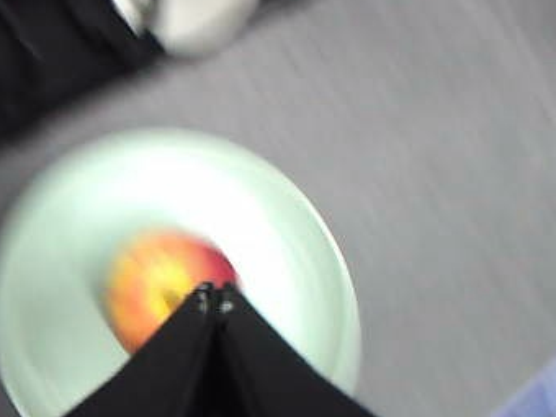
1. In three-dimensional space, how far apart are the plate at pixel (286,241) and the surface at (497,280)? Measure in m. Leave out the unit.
0.139
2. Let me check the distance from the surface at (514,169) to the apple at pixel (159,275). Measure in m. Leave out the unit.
0.272
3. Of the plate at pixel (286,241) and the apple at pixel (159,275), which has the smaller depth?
apple
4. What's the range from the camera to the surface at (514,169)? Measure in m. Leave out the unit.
0.527
